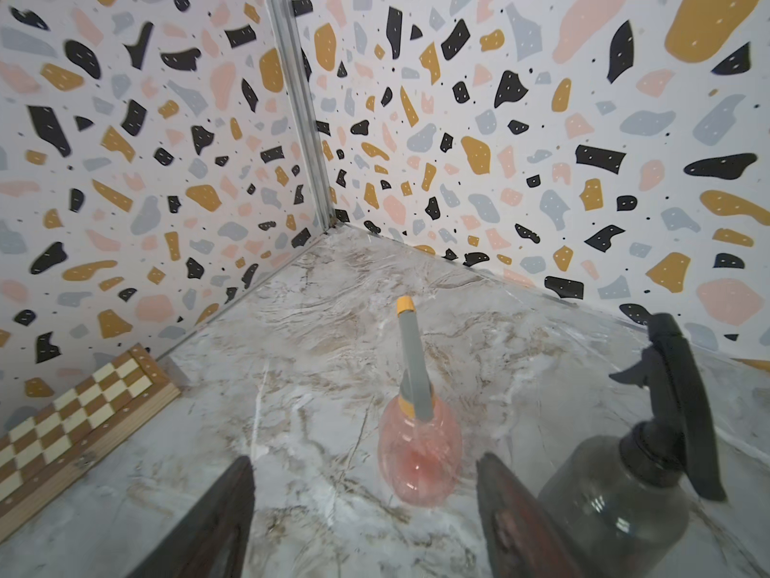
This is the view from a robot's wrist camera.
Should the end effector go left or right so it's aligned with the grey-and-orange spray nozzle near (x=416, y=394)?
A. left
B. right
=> B
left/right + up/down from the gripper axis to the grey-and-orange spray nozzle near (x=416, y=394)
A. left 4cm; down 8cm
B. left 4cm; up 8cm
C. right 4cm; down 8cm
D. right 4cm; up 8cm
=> C
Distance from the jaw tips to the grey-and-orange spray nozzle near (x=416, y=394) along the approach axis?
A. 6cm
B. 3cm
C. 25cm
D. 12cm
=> D
